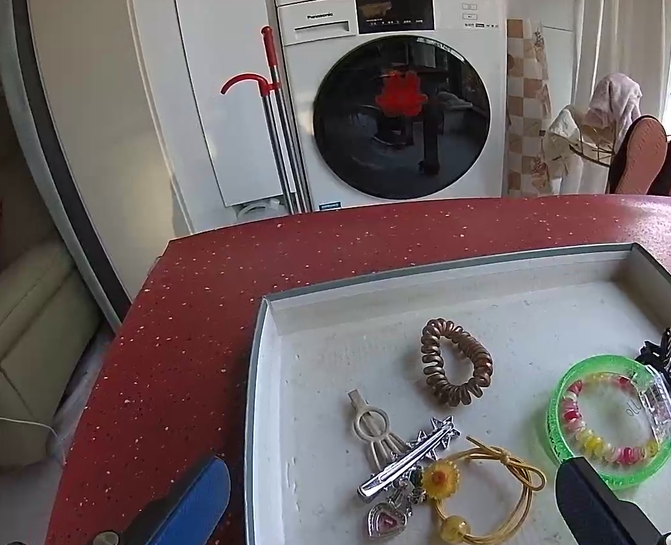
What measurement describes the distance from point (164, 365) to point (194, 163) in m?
0.811

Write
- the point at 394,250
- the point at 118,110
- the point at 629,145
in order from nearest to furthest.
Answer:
1. the point at 394,250
2. the point at 629,145
3. the point at 118,110

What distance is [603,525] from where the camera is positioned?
0.197 ft

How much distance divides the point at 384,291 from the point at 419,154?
0.928 m

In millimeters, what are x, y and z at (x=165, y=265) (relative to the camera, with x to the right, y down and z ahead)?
(-187, -14, 403)

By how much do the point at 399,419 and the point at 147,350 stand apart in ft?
0.712

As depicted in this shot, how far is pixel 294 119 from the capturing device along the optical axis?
1032 millimetres

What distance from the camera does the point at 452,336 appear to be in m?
0.228

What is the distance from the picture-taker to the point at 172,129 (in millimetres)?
813

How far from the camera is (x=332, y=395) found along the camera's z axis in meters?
0.220

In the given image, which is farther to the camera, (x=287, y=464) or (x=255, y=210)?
(x=255, y=210)

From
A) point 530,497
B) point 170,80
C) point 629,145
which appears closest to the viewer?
point 530,497

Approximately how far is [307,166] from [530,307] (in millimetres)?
957

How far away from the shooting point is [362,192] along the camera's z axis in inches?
45.89

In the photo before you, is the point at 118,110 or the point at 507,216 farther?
the point at 118,110

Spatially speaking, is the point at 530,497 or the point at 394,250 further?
the point at 394,250

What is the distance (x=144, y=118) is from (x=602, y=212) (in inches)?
32.87

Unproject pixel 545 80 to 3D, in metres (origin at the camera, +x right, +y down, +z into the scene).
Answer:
(0.617, -0.641, 0.998)

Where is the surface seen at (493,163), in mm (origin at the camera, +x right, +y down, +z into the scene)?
(470, -353, 1113)

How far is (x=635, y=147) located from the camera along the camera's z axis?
2.021ft

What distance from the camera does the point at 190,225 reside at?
35.14 inches

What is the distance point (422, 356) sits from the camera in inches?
9.05

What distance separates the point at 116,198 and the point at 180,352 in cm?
71.1
